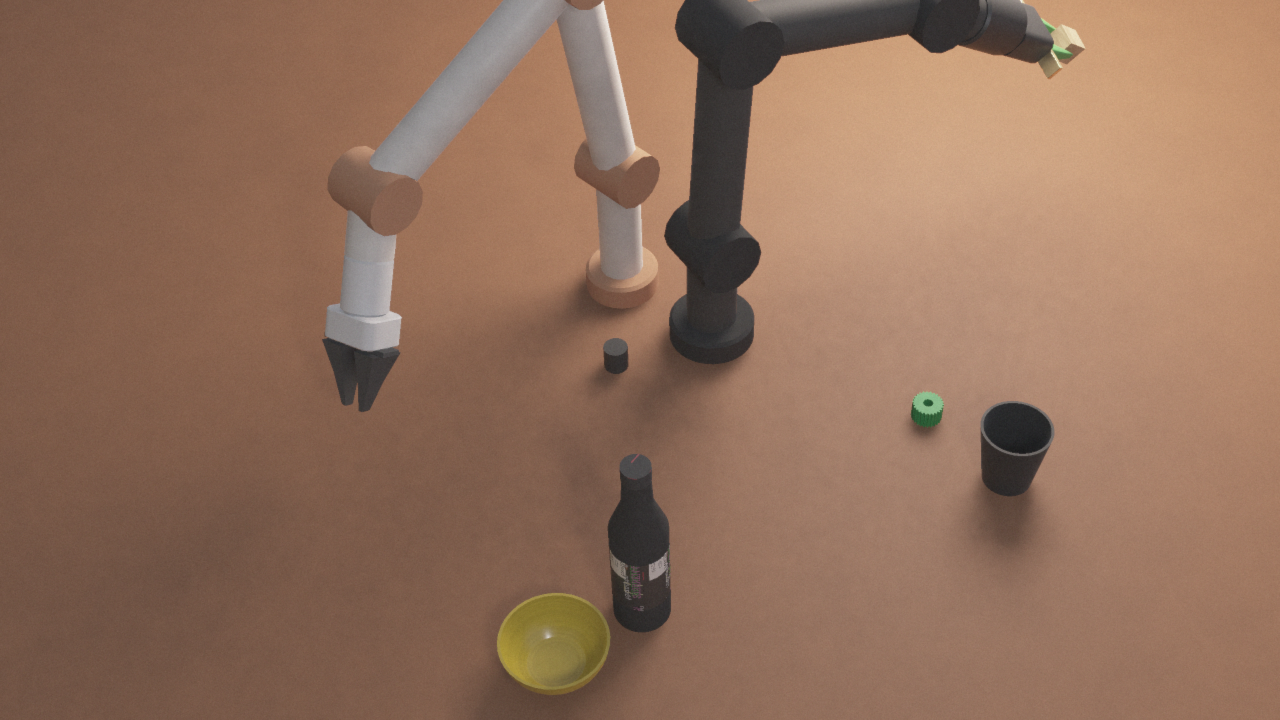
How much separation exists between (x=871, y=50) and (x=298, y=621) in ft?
3.908

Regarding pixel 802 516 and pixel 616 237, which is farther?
pixel 616 237

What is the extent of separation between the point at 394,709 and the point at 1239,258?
1170 mm

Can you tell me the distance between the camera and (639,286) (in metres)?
1.899

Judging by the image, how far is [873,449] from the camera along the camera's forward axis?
1755mm

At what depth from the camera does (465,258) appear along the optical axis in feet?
6.530

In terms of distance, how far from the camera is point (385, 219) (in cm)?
160.9

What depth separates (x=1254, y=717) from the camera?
1.512m

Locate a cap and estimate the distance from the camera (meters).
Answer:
(615, 355), 1.823 meters

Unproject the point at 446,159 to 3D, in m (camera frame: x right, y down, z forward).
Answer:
(-0.263, -0.273, 2.127)

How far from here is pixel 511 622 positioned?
1568mm

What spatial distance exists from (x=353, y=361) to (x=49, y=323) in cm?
48.6

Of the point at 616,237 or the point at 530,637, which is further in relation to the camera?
the point at 616,237

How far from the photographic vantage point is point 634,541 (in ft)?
4.895

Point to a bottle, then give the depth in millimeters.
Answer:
(639, 551), 1497 millimeters

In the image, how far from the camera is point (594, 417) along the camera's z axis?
1.800 meters

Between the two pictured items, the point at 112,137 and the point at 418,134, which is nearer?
the point at 418,134

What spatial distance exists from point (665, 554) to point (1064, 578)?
432mm

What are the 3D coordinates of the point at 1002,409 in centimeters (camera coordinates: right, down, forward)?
(39.2, 5.4, 169.2)
